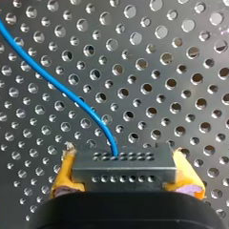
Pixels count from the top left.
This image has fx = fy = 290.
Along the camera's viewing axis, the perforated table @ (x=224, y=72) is 0.220m out.
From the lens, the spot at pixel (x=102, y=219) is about 0.075m away.
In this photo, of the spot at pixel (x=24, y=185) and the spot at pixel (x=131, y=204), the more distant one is the spot at pixel (x=24, y=185).
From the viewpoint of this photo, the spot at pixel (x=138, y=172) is 0.106m away.
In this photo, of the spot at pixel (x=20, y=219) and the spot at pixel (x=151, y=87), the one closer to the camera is the spot at pixel (x=151, y=87).
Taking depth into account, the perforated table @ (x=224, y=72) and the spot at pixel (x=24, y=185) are 0.216m apart.
